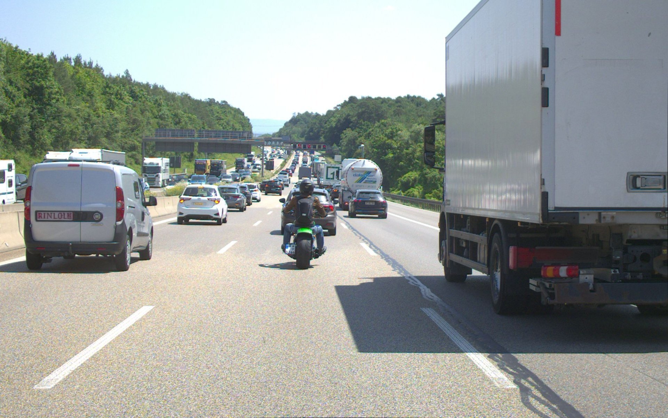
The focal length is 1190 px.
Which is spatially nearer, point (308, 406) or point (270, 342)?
point (308, 406)

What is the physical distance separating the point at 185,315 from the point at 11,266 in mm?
8161

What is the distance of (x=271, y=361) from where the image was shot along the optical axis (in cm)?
1038

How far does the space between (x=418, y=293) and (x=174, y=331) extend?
18.7 ft

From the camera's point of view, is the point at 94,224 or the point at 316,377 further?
the point at 94,224

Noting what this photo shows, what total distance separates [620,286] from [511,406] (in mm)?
3974

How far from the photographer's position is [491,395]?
879 cm

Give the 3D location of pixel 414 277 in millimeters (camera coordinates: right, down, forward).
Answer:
(1408, 1225, 20164)

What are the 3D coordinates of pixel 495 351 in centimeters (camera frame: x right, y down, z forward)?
(152, 136, 1106)

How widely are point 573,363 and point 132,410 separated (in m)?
4.26

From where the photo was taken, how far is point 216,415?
25.9 feet

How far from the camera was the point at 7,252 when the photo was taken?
24.5m

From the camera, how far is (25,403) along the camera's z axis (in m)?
8.20

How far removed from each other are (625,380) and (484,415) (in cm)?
203

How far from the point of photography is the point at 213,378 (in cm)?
932

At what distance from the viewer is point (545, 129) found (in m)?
11.7

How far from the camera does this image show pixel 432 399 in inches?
337

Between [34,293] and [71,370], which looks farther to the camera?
[34,293]

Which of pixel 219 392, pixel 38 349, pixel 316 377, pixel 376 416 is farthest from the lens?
pixel 38 349

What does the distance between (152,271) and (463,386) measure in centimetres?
1173

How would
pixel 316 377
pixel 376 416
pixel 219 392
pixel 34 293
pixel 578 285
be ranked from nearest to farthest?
pixel 376 416, pixel 219 392, pixel 316 377, pixel 578 285, pixel 34 293

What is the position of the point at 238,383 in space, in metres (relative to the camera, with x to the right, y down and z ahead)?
(-0.72, 1.36, 9.15)

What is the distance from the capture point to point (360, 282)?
745 inches
